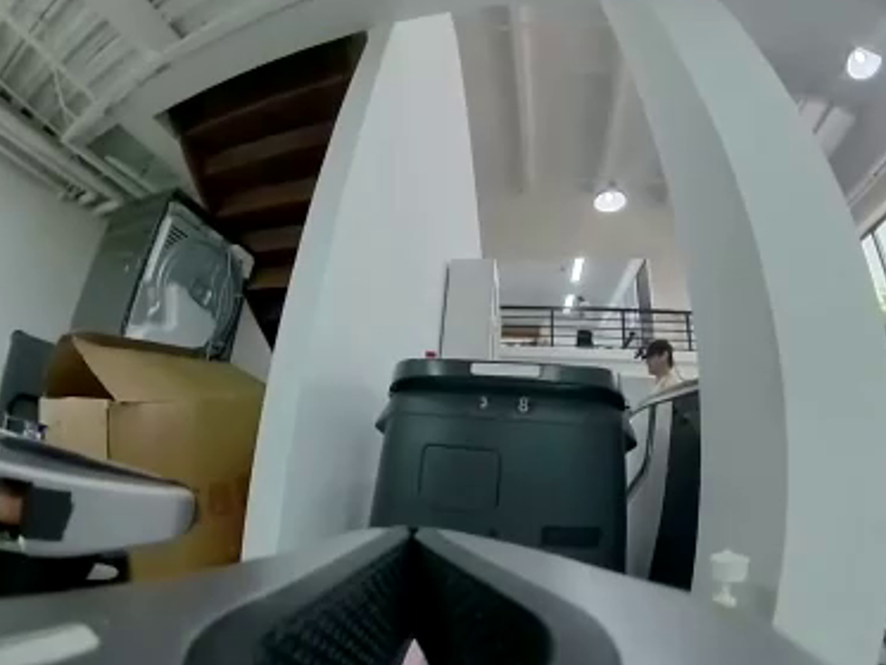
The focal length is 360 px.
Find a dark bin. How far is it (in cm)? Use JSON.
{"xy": [490, 450], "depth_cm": 67.5}
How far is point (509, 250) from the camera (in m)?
5.879
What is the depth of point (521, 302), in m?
6.218
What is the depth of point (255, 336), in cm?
268.2
